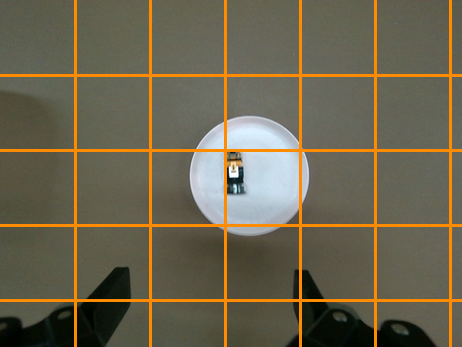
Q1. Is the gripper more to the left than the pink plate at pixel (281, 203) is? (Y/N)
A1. Y.

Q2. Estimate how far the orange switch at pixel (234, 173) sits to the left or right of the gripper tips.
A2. Right by 1.7 centimetres.

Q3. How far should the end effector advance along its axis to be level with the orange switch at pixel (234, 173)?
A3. 26.8 centimetres.

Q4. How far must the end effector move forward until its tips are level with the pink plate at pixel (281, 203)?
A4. 28.1 centimetres.

